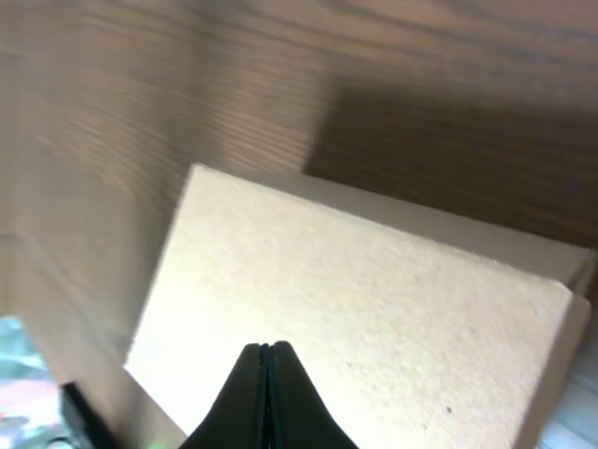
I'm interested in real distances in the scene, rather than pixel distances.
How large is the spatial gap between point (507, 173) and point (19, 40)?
0.880 m

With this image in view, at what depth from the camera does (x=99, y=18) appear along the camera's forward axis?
0.513 m

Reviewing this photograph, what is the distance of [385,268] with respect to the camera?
164mm

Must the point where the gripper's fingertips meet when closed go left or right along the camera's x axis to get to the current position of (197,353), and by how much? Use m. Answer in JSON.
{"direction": "left", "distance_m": 0.051}

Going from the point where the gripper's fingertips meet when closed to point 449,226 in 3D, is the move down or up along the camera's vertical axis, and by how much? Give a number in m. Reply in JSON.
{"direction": "up", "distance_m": 0.034}

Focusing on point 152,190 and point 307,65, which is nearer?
point 307,65

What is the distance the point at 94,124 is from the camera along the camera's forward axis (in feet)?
1.797

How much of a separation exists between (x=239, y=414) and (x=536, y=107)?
221 millimetres

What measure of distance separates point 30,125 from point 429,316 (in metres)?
0.828

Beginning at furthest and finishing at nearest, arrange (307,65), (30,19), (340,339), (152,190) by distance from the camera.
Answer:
(30,19) → (152,190) → (307,65) → (340,339)

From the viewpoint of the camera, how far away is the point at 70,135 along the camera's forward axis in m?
0.607

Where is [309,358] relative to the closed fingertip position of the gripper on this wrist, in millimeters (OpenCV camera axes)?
(12, 28, 95)

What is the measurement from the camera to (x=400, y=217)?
19.1 cm

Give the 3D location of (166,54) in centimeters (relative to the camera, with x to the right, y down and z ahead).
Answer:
(-14.2, -18.2, 42.1)

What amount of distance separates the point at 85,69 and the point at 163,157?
240 mm

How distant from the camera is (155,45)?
43.4 cm

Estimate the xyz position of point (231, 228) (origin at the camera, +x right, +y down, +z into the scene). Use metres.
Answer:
(-0.037, 0.002, 0.219)

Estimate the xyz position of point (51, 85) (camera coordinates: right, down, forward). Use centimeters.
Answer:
(-41.1, -23.1, 63.9)

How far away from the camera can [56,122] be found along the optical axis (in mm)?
637

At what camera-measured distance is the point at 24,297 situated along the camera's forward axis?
847 mm

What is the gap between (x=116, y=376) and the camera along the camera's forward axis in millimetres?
569

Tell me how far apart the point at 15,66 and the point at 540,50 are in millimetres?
897

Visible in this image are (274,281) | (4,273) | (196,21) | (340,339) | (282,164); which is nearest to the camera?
(340,339)

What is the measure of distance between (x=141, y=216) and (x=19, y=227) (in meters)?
0.531

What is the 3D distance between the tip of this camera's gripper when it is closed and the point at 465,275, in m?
0.084

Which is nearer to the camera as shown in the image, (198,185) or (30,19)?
(198,185)

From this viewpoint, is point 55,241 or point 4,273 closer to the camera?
point 55,241
